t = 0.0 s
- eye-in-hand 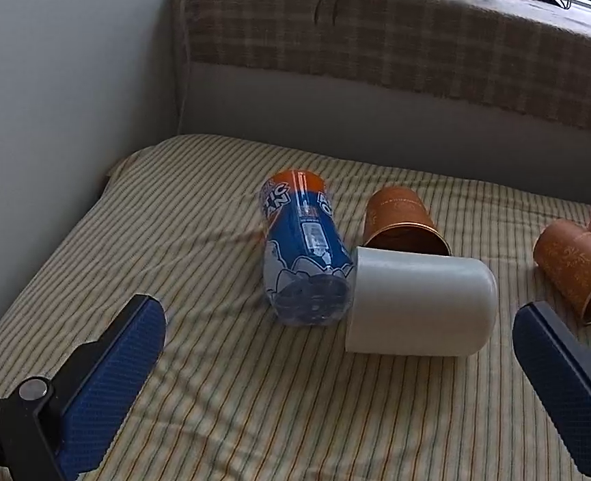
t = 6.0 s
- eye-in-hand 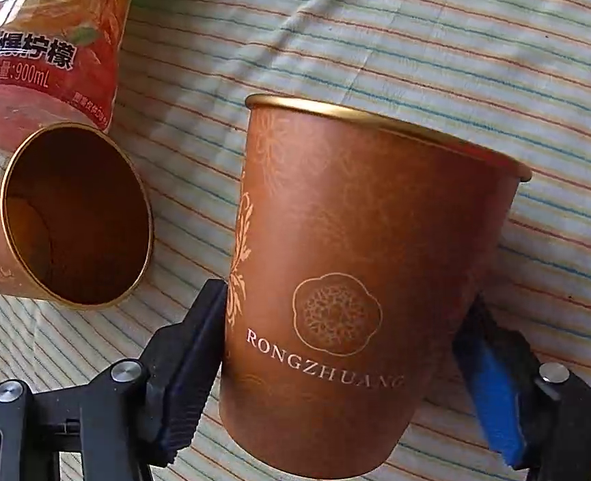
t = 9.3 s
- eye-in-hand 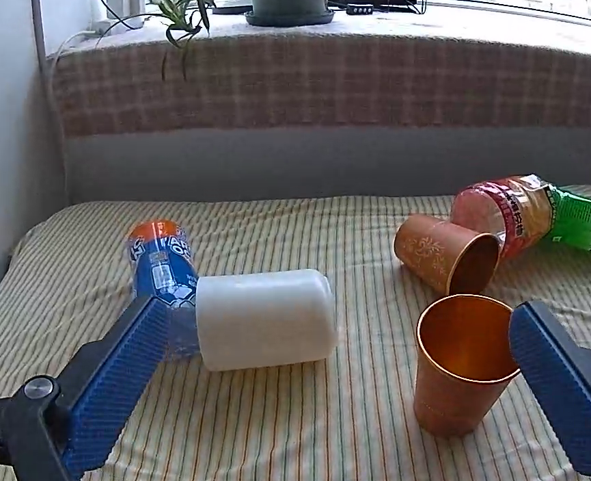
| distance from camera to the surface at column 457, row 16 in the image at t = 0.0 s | 43.4 cm. |
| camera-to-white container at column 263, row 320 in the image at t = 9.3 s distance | 28.1 cm. |
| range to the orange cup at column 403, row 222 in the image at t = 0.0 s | 29.4 cm. |
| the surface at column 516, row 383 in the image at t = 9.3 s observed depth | 28.3 cm. |
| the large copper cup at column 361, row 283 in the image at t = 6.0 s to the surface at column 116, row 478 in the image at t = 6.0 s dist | 5.5 cm. |
